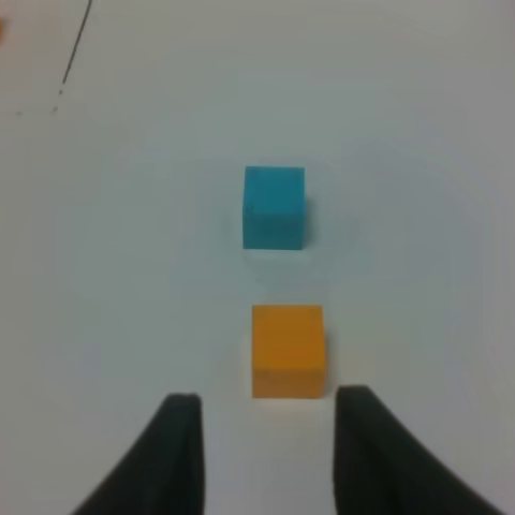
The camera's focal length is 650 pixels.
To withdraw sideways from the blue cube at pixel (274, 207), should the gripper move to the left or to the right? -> left
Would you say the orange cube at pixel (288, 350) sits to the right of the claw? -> yes
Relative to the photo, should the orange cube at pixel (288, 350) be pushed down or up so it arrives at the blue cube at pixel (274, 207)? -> up
